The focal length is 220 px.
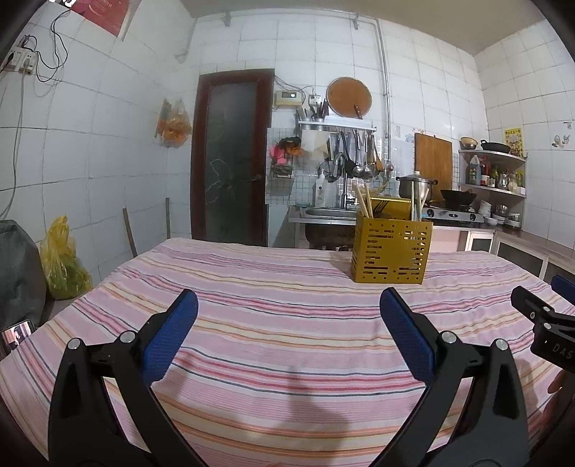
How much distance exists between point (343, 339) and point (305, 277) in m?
0.18

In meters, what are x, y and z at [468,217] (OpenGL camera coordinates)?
(1.262, 0.082, -1.164)

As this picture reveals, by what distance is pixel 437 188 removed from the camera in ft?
5.26

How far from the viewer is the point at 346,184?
1.57 meters

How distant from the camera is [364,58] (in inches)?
55.76

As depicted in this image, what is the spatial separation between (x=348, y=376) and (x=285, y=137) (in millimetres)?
1645

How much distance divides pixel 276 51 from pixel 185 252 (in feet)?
5.99

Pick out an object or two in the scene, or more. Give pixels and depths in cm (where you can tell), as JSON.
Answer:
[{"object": "yellow perforated utensil holder", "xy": [391, 252], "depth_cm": 39.2}, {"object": "striped tablecloth", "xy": [272, 323], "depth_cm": 27.4}, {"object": "yellow bag", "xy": [64, 259]}]

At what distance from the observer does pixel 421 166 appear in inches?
61.97

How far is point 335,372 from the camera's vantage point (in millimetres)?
190

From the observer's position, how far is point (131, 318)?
0.23 metres

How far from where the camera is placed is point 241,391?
0.528 ft

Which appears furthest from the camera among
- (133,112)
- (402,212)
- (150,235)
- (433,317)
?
(150,235)

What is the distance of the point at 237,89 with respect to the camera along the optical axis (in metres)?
1.54

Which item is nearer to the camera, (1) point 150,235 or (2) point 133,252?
(2) point 133,252

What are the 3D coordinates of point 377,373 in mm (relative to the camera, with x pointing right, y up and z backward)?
(94, -151, -183)

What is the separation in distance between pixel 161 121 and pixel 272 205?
1159mm
